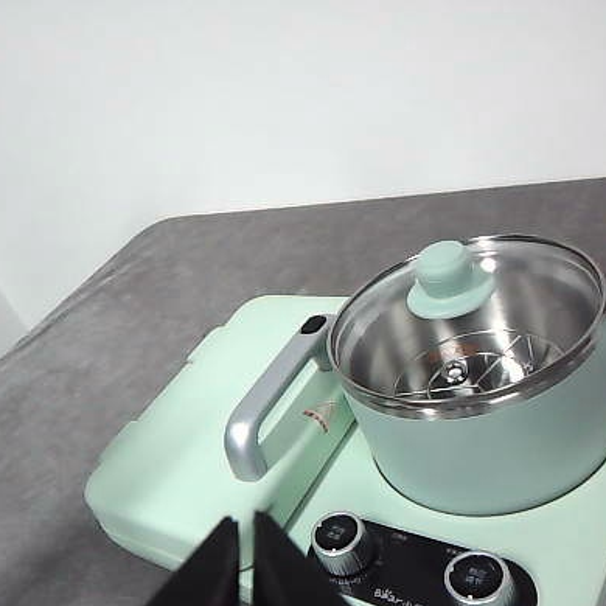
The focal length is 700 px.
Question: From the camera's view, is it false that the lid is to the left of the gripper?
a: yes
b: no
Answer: a: yes

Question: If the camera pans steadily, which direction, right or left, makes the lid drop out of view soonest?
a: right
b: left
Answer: b: left

